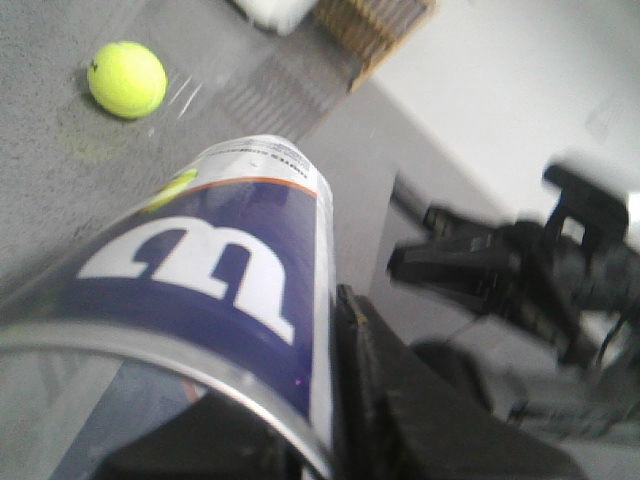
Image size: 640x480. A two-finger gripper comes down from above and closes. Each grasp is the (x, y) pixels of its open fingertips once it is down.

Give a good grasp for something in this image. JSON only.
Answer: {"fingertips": [[83, 56], [164, 111]]}

